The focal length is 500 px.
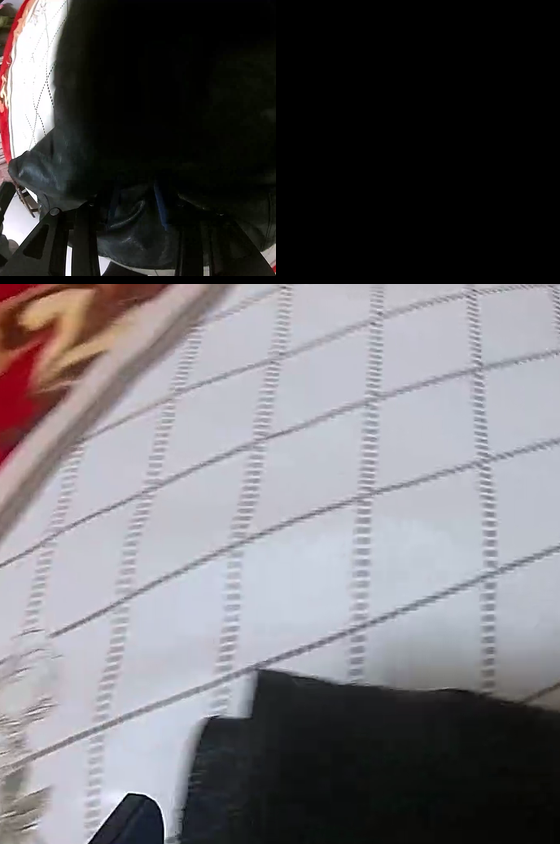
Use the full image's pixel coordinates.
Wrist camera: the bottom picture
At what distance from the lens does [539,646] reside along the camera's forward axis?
185mm

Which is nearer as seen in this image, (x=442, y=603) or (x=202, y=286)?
(x=442, y=603)

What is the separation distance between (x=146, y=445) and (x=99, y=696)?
5.13 inches

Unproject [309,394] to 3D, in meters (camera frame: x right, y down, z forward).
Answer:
(0.013, -0.088, 0.249)

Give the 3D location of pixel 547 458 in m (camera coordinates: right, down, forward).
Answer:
(0.124, -0.055, 0.213)

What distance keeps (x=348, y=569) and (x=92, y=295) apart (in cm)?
29.1

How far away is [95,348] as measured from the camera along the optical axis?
0.298 m

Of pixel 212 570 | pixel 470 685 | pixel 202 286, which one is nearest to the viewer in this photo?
pixel 470 685

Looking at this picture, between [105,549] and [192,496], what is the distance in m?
0.051

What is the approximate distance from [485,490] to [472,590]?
1.92 inches

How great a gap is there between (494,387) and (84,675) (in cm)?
24.6

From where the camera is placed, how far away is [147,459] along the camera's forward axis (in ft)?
0.836

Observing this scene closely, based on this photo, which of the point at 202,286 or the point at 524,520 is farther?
the point at 202,286

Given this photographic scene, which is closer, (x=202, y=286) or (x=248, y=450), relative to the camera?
(x=248, y=450)

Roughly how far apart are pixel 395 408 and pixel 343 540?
0.075 metres

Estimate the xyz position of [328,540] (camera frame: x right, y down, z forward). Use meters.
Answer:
(0.021, -0.011, 0.219)

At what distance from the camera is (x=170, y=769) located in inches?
7.78

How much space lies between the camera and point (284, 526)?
225mm

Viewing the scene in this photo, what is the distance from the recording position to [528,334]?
241mm

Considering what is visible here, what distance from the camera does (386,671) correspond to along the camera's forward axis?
195 millimetres

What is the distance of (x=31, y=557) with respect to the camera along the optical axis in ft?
0.826

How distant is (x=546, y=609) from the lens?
0.190m

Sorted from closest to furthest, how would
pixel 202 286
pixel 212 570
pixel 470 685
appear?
pixel 470 685, pixel 212 570, pixel 202 286
